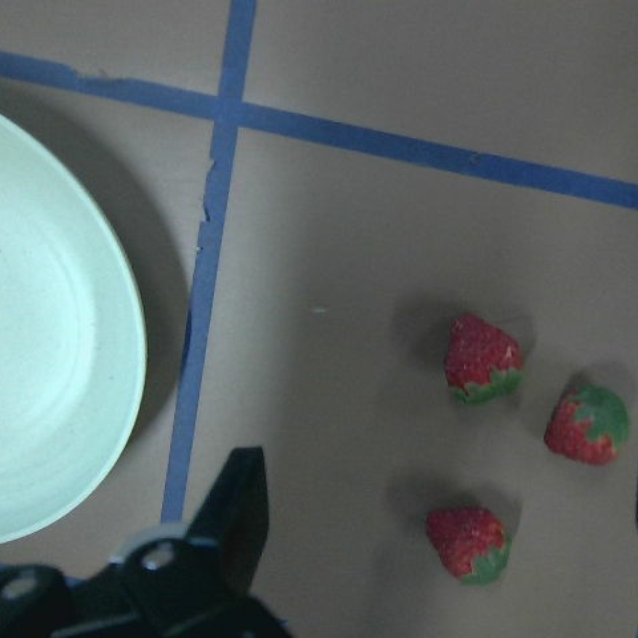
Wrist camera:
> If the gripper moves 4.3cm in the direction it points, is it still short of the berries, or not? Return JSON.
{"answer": true}
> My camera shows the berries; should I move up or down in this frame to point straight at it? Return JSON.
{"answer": "down"}
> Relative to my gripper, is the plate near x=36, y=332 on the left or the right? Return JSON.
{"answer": "left"}
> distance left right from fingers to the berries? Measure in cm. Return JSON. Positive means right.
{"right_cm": 1.4}
